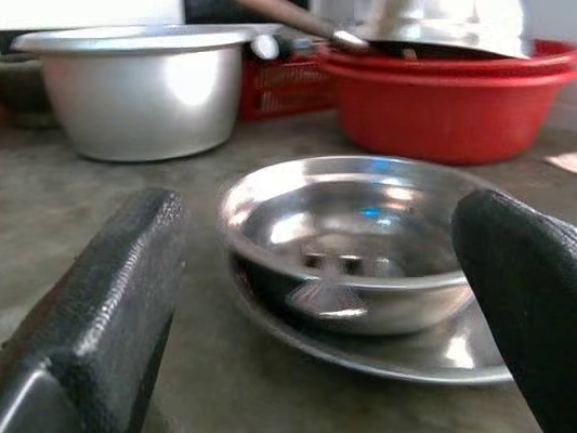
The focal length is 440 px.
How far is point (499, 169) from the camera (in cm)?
44.1
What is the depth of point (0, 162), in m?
0.45
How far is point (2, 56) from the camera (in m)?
0.63
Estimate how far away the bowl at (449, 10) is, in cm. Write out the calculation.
Actual span: about 17.1 cm
Opposite edges: (358, 0), (526, 20)
Span in pixels = sqrt((526 - 358)^2 + (20 - 0)^2) = 169 px
Depth = focal length * actual span / span in pixels = 440 * 17.1 / 169 = 44.5 cm
